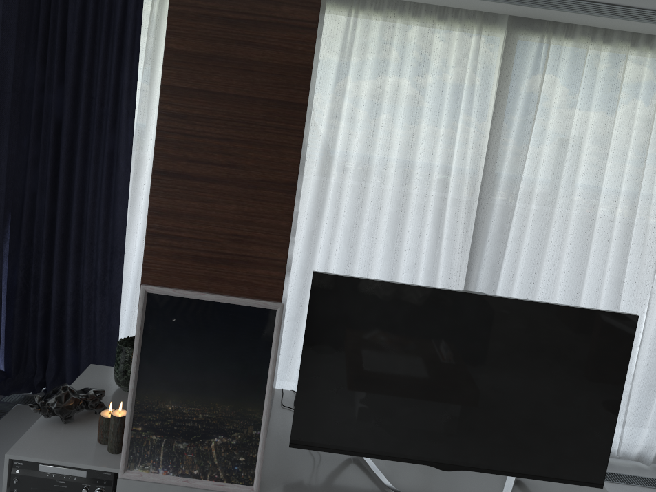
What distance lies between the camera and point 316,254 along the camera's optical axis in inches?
145

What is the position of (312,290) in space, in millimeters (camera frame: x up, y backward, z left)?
(-166, -2294, 59)

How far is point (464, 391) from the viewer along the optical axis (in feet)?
7.81

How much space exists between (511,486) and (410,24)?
94.8 inches

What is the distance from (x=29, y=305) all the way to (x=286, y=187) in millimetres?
2379

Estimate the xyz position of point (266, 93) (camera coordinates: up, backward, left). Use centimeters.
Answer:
(51, -200, 20)

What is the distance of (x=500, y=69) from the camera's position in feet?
11.2

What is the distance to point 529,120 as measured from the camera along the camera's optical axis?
11.2 feet

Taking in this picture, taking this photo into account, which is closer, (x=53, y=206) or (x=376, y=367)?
(x=376, y=367)

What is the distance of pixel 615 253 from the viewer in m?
3.66

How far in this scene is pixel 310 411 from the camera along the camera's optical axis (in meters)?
2.39

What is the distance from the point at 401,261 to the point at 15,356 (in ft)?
7.80

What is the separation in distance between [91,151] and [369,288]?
2049 mm

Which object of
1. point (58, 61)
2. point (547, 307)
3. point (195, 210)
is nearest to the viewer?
point (195, 210)

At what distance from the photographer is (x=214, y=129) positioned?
6.63 ft

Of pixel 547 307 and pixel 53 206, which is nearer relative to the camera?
pixel 547 307

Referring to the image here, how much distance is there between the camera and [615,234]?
364cm

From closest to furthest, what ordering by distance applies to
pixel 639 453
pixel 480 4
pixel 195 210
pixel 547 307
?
pixel 195 210
pixel 547 307
pixel 480 4
pixel 639 453

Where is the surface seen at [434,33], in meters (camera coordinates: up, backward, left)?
(1.22, -3.41, -0.61)

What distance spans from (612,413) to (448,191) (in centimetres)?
156

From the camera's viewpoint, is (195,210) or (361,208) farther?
(361,208)

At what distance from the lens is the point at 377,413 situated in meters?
2.40

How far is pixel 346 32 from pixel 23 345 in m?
2.68
